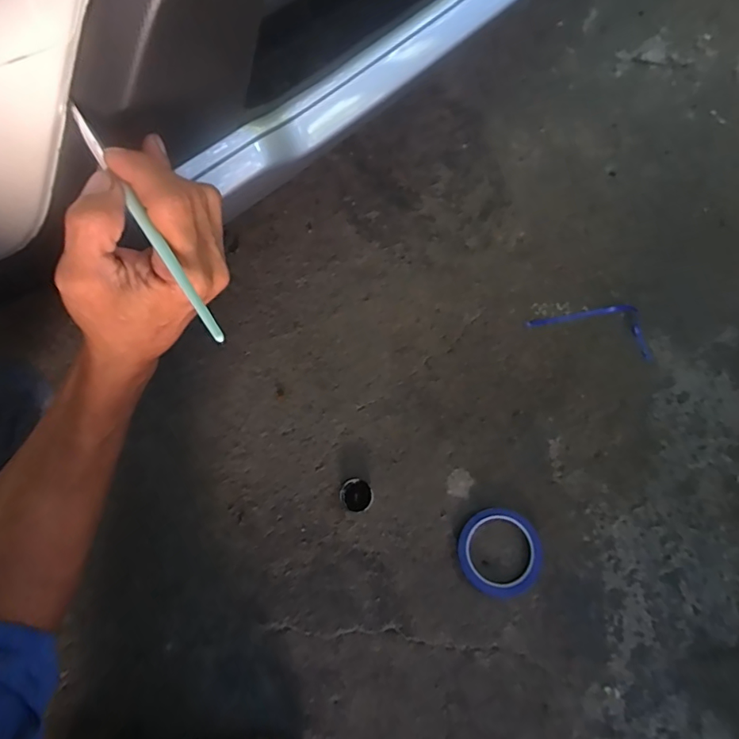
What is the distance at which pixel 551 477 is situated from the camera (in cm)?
62.5

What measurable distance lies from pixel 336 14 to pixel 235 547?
0.563 m

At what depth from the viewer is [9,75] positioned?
9.02 inches

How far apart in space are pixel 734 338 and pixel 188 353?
0.774m

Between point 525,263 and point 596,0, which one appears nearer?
point 525,263

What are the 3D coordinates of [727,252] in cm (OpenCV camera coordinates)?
(53.2, -17.4, 71.9)

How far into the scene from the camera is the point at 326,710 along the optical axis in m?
0.543

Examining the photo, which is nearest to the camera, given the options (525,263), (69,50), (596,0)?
(69,50)

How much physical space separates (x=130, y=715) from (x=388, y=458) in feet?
1.359

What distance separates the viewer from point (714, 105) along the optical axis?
806 mm

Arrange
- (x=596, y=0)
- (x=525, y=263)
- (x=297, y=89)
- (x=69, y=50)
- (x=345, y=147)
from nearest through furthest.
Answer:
(x=69, y=50) → (x=297, y=89) → (x=525, y=263) → (x=345, y=147) → (x=596, y=0)

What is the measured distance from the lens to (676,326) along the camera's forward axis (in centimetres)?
69.4

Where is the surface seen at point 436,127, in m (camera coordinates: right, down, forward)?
(0.111, -0.400, 0.798)

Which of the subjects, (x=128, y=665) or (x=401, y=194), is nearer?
(x=128, y=665)

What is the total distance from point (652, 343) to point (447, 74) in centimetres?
56.5

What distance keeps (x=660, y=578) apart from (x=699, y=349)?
318 mm

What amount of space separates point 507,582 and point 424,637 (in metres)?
0.117

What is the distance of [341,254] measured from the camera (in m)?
0.727

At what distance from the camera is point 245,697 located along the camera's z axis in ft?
1.776

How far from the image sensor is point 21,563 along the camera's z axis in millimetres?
302

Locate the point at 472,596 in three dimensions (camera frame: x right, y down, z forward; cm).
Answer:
(12.2, 26.9, 57.4)

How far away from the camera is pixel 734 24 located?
0.864m

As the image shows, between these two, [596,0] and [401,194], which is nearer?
[401,194]
